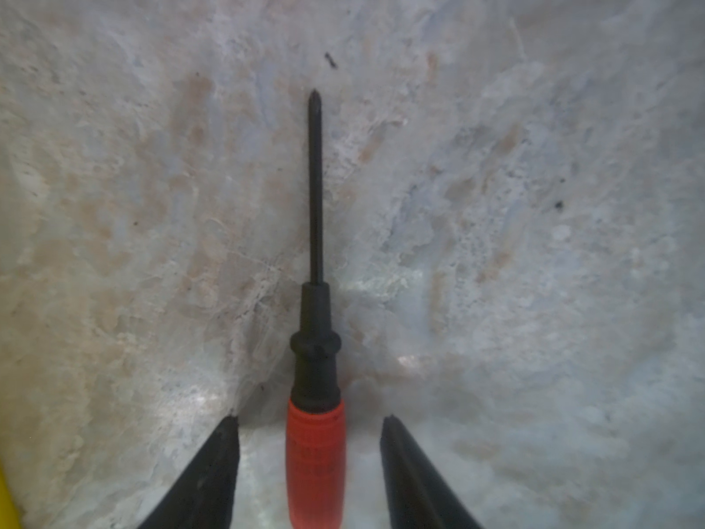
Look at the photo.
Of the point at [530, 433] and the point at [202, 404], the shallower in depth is the point at [202, 404].
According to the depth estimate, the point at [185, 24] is 71 mm from the camera.
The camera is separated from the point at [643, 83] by 94 mm.
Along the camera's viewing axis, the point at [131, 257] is 80 mm out.
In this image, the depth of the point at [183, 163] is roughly 77 mm.
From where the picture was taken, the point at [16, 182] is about 71 mm away.
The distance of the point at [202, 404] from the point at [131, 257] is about 50 mm.
